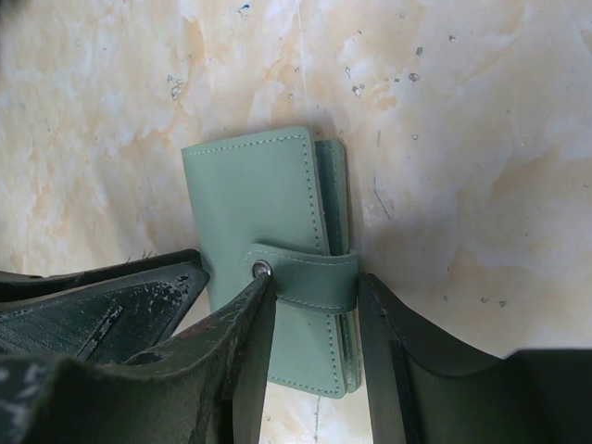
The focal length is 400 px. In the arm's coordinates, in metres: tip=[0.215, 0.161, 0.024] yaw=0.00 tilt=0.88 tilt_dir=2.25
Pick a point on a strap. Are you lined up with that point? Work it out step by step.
Strap: at (308, 278)
Going straight down, the gripper lands at: (318, 279)
Offset right in the picture ≈ -0.001 m
Offset up in the picture ≈ 0.002 m
Picture right, in the arm's axes = (cos(yaw), sin(yaw)) = (cos(0.00), sin(0.00)) = (1.000, 0.000)
Picture up, in the arm's axes = (-sin(yaw), cos(yaw)) = (0.000, 1.000)
Move = offset right × picture right + offset up × picture up = -0.001 × (1.000, 0.000) + 0.002 × (0.000, 1.000) = (-0.001, 0.002) m
Target = tip + move = (0.215, 0.161) + (-0.001, 0.002) = (0.214, 0.163) m
Distance to move = √((-0.001)² + 0.002²) = 0.002 m
Lined up (within 0.02 m)? 0.002 < 0.02, so yes
